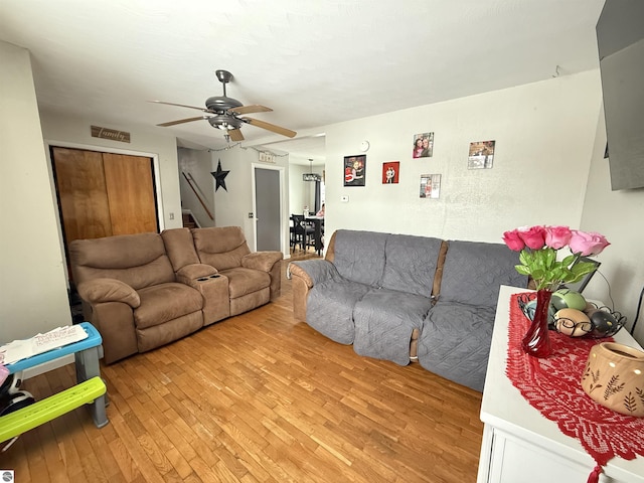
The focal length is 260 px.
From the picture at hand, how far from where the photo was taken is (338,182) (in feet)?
11.4

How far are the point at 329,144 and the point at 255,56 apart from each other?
5.90 feet

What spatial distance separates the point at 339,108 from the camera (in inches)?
112

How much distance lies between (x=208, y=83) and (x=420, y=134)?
2.11 m

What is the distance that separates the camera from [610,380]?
63 centimetres

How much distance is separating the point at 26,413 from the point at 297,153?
530 centimetres

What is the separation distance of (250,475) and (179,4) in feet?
7.84

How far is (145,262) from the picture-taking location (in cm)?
273

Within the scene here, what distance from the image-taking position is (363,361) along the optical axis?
7.06 feet

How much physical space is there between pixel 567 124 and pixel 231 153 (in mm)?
4663

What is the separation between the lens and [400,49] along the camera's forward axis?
172 centimetres

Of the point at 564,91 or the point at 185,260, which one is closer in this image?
the point at 564,91

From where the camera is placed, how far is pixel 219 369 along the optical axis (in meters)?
2.03

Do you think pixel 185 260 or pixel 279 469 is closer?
pixel 279 469

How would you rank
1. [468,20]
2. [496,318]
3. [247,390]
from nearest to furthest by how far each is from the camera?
[496,318], [468,20], [247,390]

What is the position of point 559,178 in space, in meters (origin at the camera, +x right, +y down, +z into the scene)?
(1.98, -0.52, 2.14)

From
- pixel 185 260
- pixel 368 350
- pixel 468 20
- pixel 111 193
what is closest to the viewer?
pixel 468 20

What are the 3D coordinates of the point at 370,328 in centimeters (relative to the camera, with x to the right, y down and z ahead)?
(40, 72, 212)

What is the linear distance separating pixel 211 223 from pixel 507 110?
5.25 m

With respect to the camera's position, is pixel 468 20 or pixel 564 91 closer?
pixel 468 20

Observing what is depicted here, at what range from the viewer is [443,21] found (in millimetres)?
1446

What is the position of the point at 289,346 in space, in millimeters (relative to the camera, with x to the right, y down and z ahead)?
(-299, 961, 2352)

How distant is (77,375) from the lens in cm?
168
